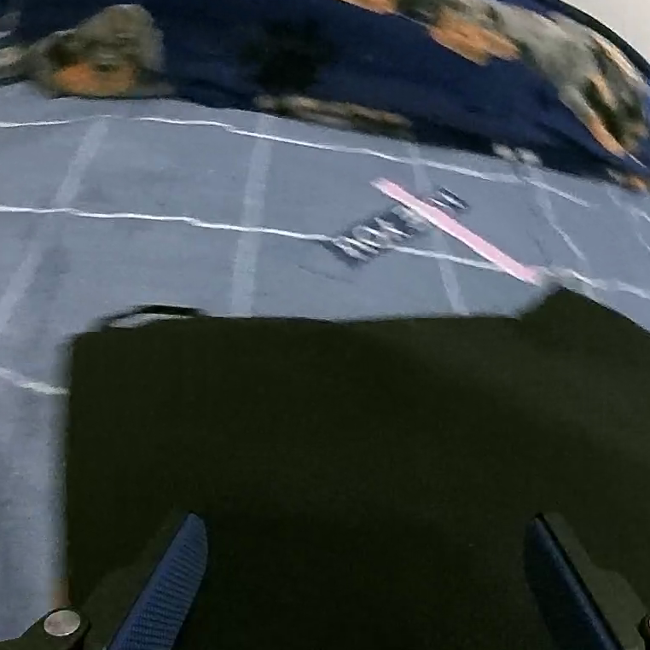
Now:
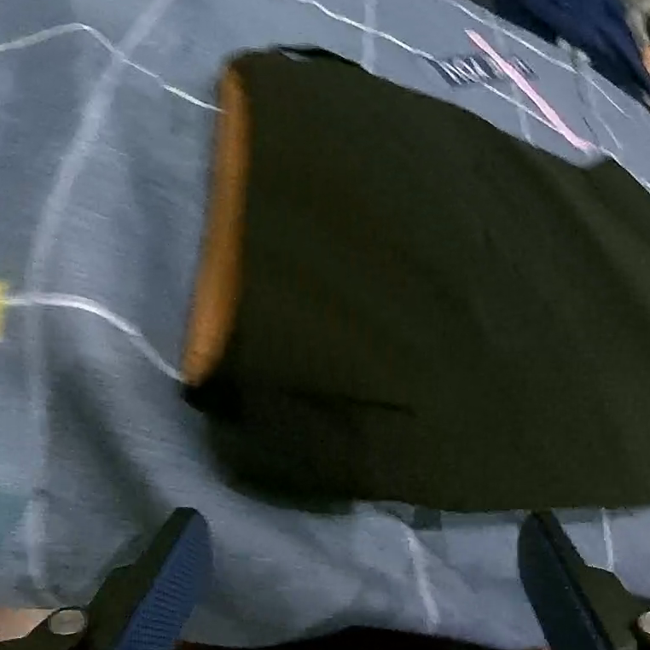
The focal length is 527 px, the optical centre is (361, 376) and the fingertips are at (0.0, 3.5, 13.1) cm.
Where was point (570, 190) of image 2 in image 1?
[490, 364]
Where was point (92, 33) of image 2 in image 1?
out of view
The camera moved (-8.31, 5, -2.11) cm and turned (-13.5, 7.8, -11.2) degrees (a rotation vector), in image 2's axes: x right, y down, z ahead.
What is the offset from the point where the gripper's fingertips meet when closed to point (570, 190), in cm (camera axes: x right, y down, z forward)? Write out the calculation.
In image 1: (490, 364)
Lens distortion: too large to triangulate
Depth by eye: about 28.2 cm
Right of the camera: about 12.4 cm
Down from the camera: about -11.1 cm
From the fingertips = (right, down, depth) - fingertips = (12.4, -11.1, 28.2) - (0.0, 3.5, 13.1) = (12.4, -14.6, 15.1) cm
Would the fingertips close on that exact spot? no
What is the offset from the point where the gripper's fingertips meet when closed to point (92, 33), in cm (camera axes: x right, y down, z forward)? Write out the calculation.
In image 1: out of view, so can't triangulate
Depth by eye: about 15.6 cm
Right of the camera: about -10.7 cm
Down from the camera: about -13.7 cm
From the fingertips = (right, down, depth) - fingertips = (-10.7, -13.7, 15.6) - (0.0, 3.5, 13.1) = (-10.7, -17.2, 2.5) cm
Would the fingertips close on that exact spot? no
